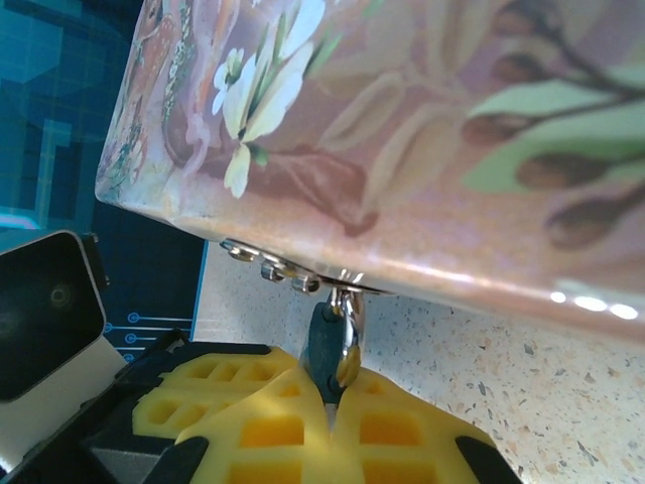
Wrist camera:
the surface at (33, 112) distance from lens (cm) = 56
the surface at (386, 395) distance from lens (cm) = 8
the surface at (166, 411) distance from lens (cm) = 12
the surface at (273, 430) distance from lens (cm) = 7
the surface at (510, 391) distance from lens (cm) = 15
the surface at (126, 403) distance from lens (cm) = 13
